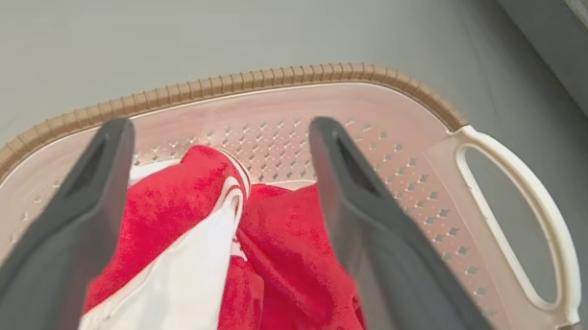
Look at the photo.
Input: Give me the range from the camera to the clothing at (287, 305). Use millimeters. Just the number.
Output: 295
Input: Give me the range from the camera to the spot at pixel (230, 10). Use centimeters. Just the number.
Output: 48.3
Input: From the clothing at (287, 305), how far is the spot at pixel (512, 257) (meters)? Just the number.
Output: 0.130
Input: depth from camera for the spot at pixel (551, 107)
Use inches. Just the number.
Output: 20.7
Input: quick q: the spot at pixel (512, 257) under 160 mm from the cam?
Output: No
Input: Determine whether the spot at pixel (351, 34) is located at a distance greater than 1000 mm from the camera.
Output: No
